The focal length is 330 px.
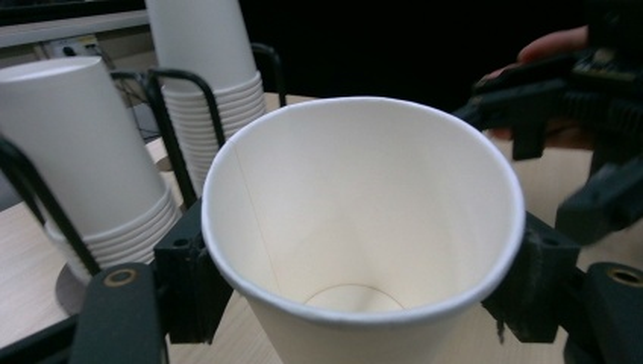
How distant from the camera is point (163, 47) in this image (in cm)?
22.0

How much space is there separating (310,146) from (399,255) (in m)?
0.051

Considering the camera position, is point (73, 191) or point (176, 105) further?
point (176, 105)

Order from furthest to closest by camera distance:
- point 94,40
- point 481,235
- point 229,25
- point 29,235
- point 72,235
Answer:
point 94,40 → point 29,235 → point 229,25 → point 72,235 → point 481,235

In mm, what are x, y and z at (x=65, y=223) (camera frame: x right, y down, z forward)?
(-127, 20, 162)

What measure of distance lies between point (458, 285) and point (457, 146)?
3.6 cm

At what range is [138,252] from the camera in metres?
0.205

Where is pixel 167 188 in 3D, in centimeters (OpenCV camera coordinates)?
(-10.6, 0.4, 22.6)

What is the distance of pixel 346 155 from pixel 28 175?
0.144 m

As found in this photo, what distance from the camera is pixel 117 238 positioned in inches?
7.63

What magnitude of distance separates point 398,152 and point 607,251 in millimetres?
228

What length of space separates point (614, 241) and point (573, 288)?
242 millimetres

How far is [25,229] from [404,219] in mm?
349

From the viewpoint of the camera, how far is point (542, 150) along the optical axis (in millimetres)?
194

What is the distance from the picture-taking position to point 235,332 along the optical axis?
0.194 meters

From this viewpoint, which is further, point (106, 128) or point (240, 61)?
point (240, 61)

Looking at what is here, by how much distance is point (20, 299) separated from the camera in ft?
0.739

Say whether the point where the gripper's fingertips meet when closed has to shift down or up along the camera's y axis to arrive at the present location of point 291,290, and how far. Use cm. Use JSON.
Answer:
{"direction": "down", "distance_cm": 3.5}

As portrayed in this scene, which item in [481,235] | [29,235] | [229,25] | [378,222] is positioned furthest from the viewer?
[29,235]

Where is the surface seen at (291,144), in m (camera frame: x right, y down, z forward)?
(-0.009, -0.011, 0.094)

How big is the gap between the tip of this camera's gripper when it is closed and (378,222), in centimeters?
1.2

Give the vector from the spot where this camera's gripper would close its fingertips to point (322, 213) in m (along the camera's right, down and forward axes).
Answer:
(-0.009, 0.003, -0.001)

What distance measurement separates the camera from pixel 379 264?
0.422ft

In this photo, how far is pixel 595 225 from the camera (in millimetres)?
115

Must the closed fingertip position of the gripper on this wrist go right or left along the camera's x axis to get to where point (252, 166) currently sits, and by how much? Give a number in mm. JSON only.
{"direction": "left", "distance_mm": 28}

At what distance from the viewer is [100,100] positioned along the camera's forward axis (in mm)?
174

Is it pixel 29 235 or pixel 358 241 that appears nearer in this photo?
pixel 358 241
